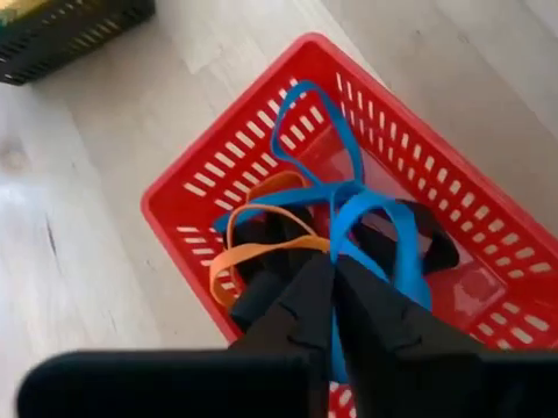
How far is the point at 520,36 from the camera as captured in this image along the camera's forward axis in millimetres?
187

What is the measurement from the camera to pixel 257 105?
174mm

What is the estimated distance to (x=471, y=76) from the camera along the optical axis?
0.629ft

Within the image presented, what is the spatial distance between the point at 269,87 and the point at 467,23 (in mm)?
119

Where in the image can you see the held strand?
(335, 258)

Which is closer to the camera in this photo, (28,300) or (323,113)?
(323,113)

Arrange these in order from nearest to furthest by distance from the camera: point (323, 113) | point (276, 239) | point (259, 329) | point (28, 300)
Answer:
point (259, 329) → point (276, 239) → point (323, 113) → point (28, 300)

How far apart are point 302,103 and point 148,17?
0.529 feet

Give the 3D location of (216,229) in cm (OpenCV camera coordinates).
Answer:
(-3.2, 1.1, 20.0)

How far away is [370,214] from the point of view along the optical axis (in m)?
0.186

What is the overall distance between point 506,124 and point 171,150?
7.70 inches

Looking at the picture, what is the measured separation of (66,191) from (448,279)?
0.835ft

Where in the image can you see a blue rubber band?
(406, 242)

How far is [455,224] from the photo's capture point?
17.5cm

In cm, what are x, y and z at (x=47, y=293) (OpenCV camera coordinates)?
(-15.6, 5.7, 26.3)

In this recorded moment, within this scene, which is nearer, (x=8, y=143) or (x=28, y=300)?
(x=28, y=300)

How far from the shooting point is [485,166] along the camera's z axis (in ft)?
0.598

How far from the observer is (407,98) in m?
0.202

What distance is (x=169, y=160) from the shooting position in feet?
0.814
